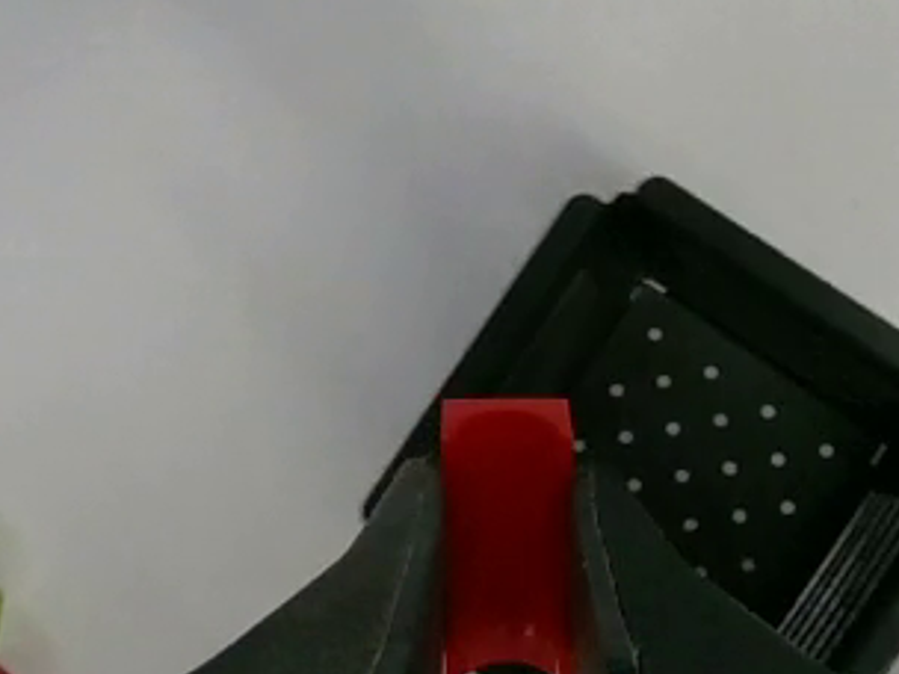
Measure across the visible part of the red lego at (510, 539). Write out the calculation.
Physical size ≈ 3.1 cm
Endpoints: (510, 400), (510, 663)
Size in pixels = 663 − 400 = 263 px
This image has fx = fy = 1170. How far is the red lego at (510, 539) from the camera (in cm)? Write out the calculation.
Distance from the camera = focal length × physical size ÷ size in pixels = 1170 × 3.1 ÷ 263 = 13.8 cm
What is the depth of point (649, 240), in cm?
21.8
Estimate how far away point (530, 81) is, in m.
0.31
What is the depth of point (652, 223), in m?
0.20
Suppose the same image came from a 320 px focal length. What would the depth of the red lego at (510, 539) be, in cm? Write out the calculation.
Distance from the camera = focal length × physical size ÷ size in pixels = 320 × 3.1 ÷ 263 = 3.8 cm
